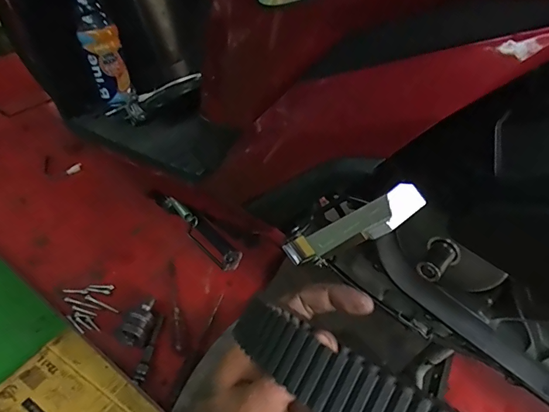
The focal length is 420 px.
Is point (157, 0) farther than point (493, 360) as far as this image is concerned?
Yes

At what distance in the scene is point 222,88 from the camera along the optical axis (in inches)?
17.55

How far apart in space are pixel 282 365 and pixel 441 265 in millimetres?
282

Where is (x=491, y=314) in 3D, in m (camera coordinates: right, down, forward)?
(0.233, 0.117, 0.451)

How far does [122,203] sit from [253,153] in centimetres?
68.2

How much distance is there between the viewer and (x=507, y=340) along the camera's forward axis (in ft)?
1.445

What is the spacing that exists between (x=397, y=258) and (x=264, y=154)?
18.8cm

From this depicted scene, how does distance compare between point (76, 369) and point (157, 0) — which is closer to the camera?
point (157, 0)

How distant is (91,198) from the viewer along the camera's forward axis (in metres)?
1.077

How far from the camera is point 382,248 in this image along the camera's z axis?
46.4 cm

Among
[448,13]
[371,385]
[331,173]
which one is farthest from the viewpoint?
[331,173]

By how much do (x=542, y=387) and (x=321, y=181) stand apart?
1.011ft

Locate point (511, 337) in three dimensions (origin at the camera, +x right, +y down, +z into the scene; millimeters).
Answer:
(249, 138, 441)

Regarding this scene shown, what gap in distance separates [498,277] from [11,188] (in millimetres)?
1136

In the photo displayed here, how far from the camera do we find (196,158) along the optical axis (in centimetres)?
49.7

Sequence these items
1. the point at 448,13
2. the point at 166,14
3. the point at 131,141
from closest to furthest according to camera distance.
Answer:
1. the point at 448,13
2. the point at 131,141
3. the point at 166,14

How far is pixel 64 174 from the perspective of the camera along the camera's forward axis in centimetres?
106.5

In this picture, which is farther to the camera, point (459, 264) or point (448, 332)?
point (448, 332)

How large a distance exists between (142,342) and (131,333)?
2.3 centimetres

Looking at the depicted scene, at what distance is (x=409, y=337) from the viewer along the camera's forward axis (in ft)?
2.156

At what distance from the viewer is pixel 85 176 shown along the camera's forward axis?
1.072 meters

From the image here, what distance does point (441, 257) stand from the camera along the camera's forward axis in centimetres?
41.4

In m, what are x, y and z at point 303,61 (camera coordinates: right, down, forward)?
(0.021, -0.107, 0.312)
